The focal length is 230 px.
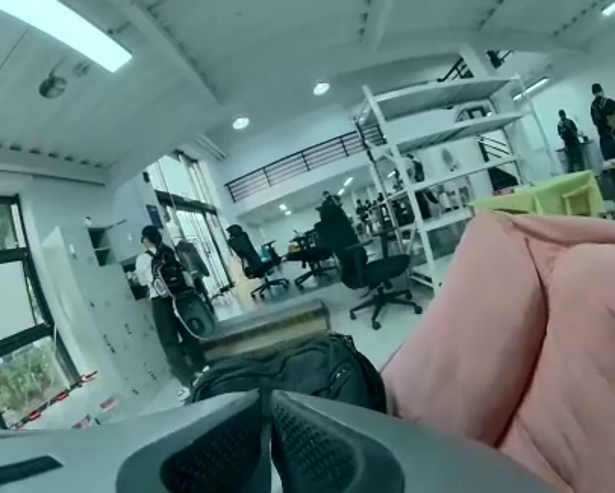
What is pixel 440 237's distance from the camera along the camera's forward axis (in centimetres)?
306.6

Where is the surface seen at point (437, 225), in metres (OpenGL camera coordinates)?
(1.143, 0.207, -1.958)

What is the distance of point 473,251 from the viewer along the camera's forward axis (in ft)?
0.923

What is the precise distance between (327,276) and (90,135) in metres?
3.314

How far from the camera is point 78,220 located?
1881 millimetres

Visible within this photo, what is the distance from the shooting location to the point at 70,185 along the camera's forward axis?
187.7 cm

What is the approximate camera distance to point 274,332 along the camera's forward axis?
2202 millimetres

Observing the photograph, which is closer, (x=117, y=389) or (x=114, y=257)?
(x=117, y=389)

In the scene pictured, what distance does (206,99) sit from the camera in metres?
2.273

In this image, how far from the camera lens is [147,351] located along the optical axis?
1785 millimetres

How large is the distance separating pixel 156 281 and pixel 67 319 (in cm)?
107.6

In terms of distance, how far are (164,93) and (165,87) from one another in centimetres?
8.5

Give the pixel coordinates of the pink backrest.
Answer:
[574, 355]

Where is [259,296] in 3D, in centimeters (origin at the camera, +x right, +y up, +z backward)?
(-73.8, -77.5, -344.5)

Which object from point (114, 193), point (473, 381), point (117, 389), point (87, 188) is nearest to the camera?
point (473, 381)

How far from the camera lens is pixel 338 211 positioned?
2.302 m

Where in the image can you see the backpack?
(294, 367)

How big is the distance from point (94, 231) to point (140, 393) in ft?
5.594

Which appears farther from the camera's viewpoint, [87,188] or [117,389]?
[87,188]
